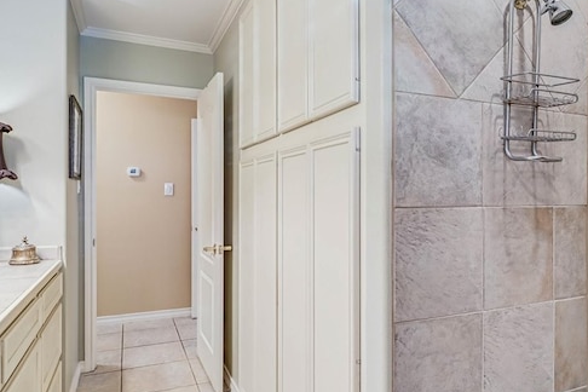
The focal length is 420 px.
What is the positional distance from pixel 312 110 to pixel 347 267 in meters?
0.60

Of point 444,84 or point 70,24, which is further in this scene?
point 70,24

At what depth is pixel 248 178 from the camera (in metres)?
2.40

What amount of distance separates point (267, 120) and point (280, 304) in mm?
879

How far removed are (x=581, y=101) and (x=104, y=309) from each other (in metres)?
4.34

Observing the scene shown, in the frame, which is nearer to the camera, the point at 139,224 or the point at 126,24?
the point at 126,24

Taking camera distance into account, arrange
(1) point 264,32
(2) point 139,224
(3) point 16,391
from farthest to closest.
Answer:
1. (2) point 139,224
2. (1) point 264,32
3. (3) point 16,391

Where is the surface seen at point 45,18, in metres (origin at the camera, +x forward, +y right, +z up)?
(2.53, -1.39, 1.00)

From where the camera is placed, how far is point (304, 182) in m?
1.64

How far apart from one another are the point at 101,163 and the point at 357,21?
12.3ft

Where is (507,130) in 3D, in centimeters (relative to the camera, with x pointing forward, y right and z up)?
(129, 68, 21)

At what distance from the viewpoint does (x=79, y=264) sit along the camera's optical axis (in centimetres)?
314

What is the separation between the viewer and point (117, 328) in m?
4.19

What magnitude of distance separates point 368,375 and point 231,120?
6.80 ft

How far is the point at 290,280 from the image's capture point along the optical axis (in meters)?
1.77

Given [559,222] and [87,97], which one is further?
[87,97]

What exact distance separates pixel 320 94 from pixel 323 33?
0.67ft

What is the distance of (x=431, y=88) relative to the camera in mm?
1194

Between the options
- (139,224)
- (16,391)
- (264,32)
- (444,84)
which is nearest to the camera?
(444,84)

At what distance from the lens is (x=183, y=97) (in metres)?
3.56

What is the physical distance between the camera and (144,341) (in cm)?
382

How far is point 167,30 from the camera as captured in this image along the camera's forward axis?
3254mm

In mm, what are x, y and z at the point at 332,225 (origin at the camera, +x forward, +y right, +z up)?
(1392, 130, -100)
